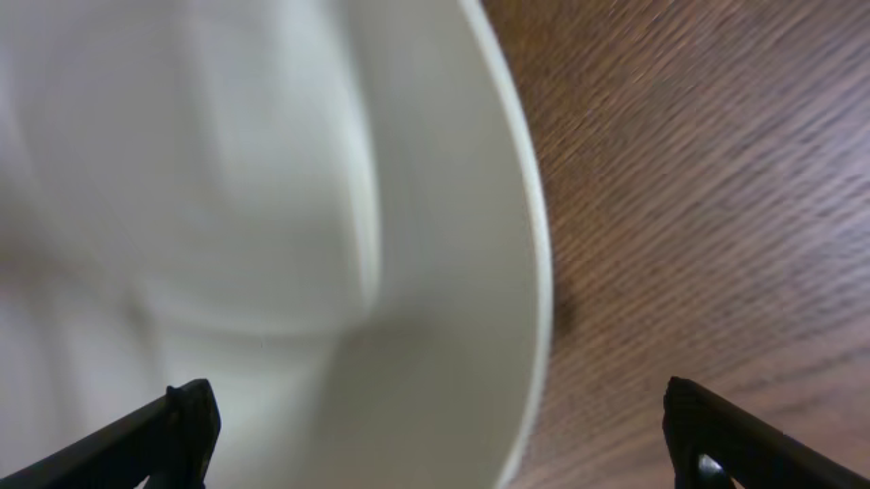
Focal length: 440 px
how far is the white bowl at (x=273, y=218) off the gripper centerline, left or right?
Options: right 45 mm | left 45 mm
left 45 mm
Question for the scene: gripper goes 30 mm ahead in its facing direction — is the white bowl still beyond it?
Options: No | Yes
Yes
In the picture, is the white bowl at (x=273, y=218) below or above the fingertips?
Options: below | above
above
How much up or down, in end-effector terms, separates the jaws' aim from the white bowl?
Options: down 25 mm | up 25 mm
up 25 mm
